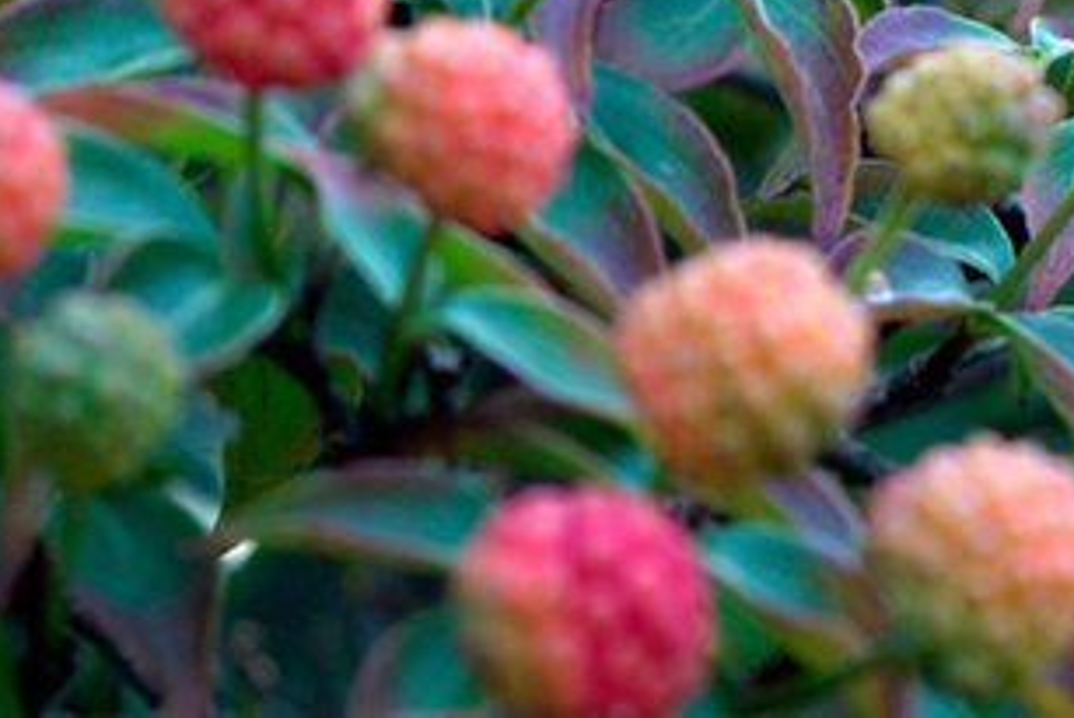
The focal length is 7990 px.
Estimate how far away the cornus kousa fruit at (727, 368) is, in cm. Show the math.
Opposite edges: (636, 419), (864, 305)
Actual size ≈ 2.5 cm
Size in pixels = √((864 − 636)² + (419 − 305)²) = 255 px
Depth = focal length × actual size ÷ size in pixels = 7990 × 2.5 ÷ 255 = 78.3 cm
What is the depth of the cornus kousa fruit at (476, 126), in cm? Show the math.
Opposite edges: (348, 120), (578, 120)
Actual size ≈ 2.3 cm
Size in pixels = 578 − 348 = 230 px
Depth = focal length × actual size ÷ size in pixels = 7990 × 2.3 ÷ 230 = 79.9 cm
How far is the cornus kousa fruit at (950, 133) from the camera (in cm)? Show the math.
Opposite edges: (864, 118), (1059, 118)
Actual size ≈ 2.0 cm
Size in pixels = 1059 − 864 = 195 px
Depth = focal length × actual size ÷ size in pixels = 7990 × 2.0 ÷ 195 = 81.9 cm
